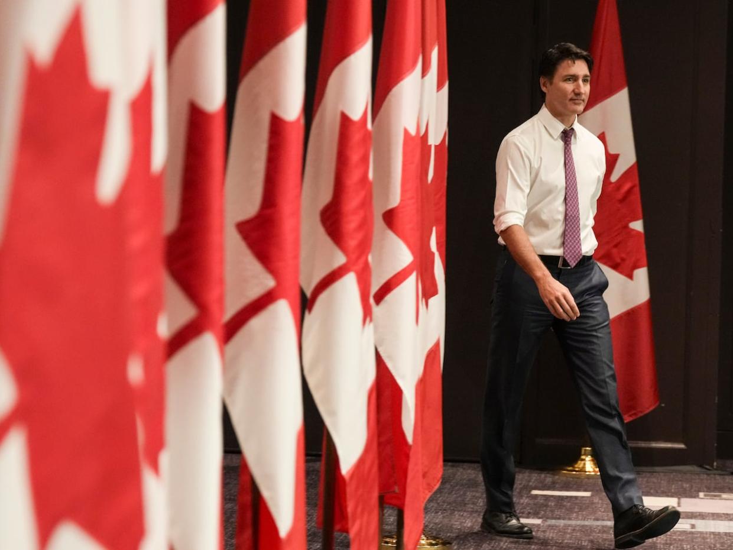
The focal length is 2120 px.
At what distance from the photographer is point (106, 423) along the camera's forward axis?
192 cm

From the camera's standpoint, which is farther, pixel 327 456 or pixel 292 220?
pixel 327 456

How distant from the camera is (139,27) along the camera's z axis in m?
2.19

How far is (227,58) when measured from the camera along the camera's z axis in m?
9.95

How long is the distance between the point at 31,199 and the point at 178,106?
3.29 feet

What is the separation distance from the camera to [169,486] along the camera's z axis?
279 cm

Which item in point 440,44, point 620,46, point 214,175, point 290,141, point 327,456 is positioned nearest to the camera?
point 214,175

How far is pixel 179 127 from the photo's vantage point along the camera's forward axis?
9.08 feet

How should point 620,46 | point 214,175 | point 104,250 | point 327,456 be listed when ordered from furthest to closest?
point 620,46 > point 327,456 > point 214,175 > point 104,250

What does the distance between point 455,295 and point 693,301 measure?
1.11 meters

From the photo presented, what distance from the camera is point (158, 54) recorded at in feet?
7.51

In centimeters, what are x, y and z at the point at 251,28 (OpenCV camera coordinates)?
(-19, -40, 344)

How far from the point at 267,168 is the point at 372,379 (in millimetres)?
1141

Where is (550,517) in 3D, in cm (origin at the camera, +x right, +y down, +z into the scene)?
(68, 90, 784)

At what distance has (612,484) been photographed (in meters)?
6.73

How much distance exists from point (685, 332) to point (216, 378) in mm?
7279

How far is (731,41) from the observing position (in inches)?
425

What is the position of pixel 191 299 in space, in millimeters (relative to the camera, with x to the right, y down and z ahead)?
(-229, 32, 2789)

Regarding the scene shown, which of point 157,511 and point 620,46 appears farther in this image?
point 620,46

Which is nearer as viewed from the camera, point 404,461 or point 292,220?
point 292,220

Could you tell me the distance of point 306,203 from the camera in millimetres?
4227

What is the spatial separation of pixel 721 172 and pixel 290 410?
660cm

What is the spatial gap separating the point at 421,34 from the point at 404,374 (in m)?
1.16
